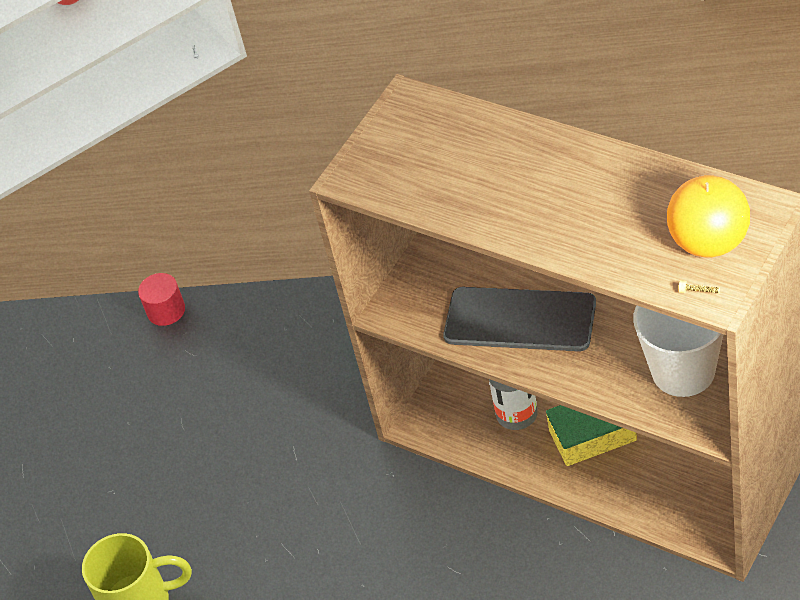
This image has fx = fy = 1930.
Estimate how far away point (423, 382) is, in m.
2.299
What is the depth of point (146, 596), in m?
2.115
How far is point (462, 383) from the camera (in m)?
2.289
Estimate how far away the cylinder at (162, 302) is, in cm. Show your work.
Actual size ≈ 6.5 cm
Edge pixels: (152, 275), (171, 323)
Size in the image = sqrt((171 - 152)^2 + (323 - 275)^2) = 52 px
Depth = focal length * actual size / size in the image = 1930 * 6.5 / 52 = 241.2 cm
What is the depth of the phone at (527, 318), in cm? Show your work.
Actual size ≈ 15.6 cm
Edge pixels: (447, 315), (592, 322)
Size in the image = sqrt((592 - 447)^2 + (322 - 315)^2) = 145 px
Depth = focal length * actual size / size in the image = 1930 * 15.6 / 145 = 207.6 cm
